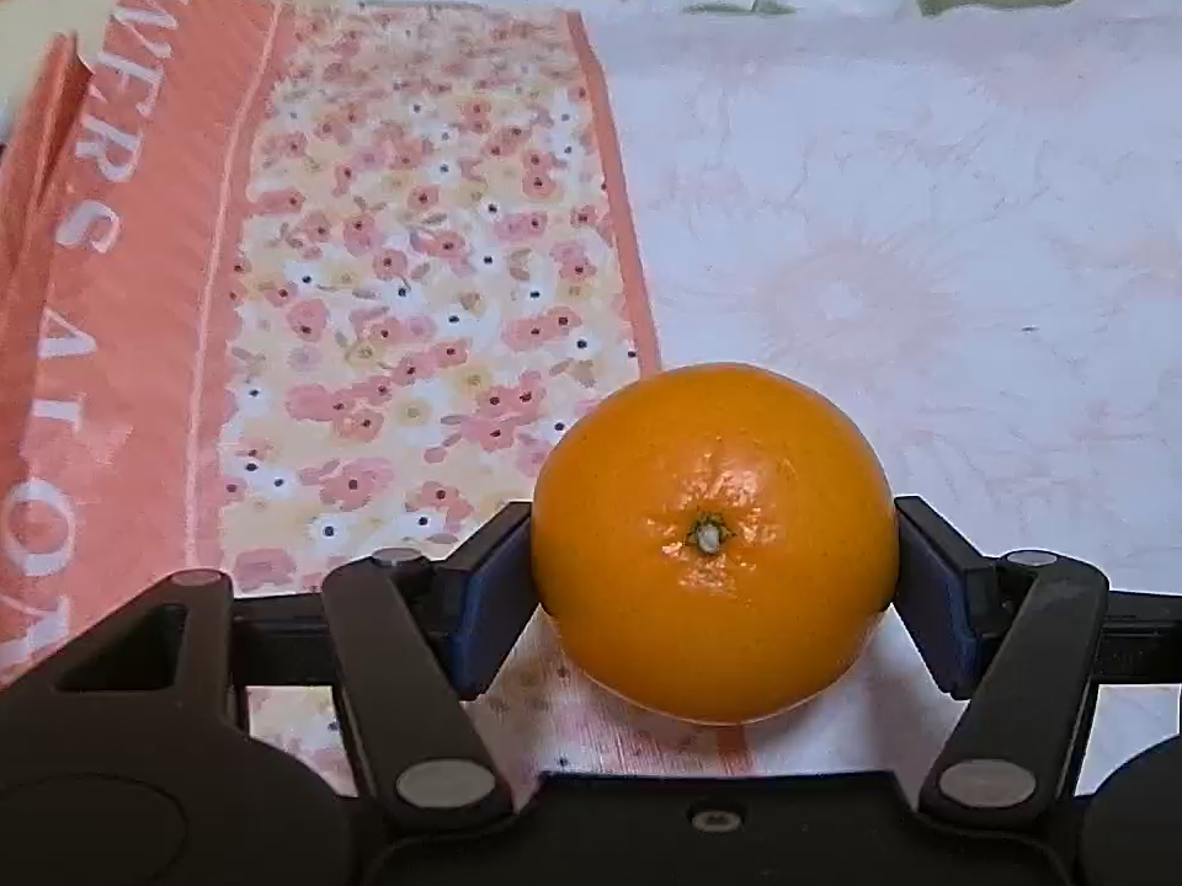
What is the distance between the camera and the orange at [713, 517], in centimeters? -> 12.1 centimeters
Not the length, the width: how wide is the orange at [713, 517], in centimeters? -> 5.3 centimeters
